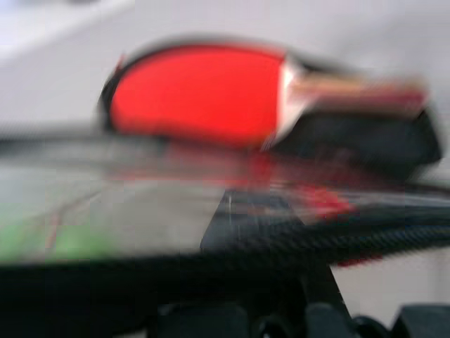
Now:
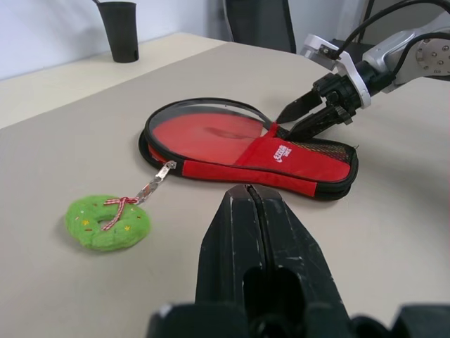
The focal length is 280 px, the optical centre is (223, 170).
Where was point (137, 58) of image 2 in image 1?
out of view
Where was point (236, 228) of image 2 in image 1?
on the gripper
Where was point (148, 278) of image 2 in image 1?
out of view
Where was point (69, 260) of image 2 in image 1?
out of view
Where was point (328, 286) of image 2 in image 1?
on the gripper
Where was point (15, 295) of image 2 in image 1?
out of view
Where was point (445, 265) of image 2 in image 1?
out of view
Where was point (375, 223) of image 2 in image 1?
out of view
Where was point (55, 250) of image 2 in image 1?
out of view
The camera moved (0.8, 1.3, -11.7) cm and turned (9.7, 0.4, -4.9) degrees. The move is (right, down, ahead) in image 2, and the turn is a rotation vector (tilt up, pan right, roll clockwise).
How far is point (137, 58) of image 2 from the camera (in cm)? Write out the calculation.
Match in image 1: out of view, so can't triangulate
Estimated depth: about 69.5 cm
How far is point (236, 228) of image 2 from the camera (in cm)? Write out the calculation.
Match in image 1: it moves with the camera, so can't triangulate
Estimated depth: about 6.6 cm
